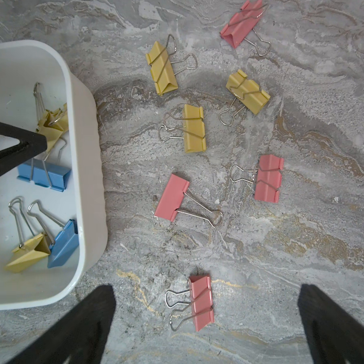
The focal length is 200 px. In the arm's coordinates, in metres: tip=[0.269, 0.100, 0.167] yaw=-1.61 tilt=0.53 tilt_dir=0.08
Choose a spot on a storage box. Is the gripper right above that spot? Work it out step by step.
Storage box: pixel (93, 189)
Going straight down, the gripper lands at: (218, 231)
Offset right in the image: about -0.138 m
Offset up in the image: about 0.048 m
Image right, in the arm's axes = (cos(yaw), sin(yaw)) = (cos(-1.61), sin(-1.61)) = (-0.039, -0.999)
Image up, in the arm's axes = (-sin(yaw), cos(yaw)) = (0.999, -0.039)
Move = offset right * image right + offset up * image up = -0.138 * (-0.039, -0.999) + 0.048 * (0.999, -0.039) = (0.053, 0.136) m
New position = tip + move = (0.269, 0.100) + (0.053, 0.136) = (0.322, 0.236) m
Length of the move = sqrt(0.053^2 + 0.136^2) = 0.146 m
Lined up (within 0.02 m)? 0.146 >= 0.02, so no
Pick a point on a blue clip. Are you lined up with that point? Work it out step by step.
Blue clip: pixel (43, 174)
Going straight down, the gripper lands at: (218, 231)
Offset right in the image: about -0.215 m
Offset up in the image: about 0.063 m
Image right, in the arm's axes = (cos(yaw), sin(yaw)) = (cos(-1.61), sin(-1.61)) = (-0.039, -0.999)
Image up, in the arm's axes = (-sin(yaw), cos(yaw)) = (0.999, -0.039)
Move = offset right * image right + offset up * image up = -0.215 * (-0.039, -0.999) + 0.063 * (0.999, -0.039) = (0.071, 0.212) m
New position = tip + move = (0.269, 0.100) + (0.071, 0.212) = (0.340, 0.312) m
Length of the move = sqrt(0.071^2 + 0.212^2) = 0.224 m
Lined up (within 0.02 m)? 0.224 >= 0.02, so no
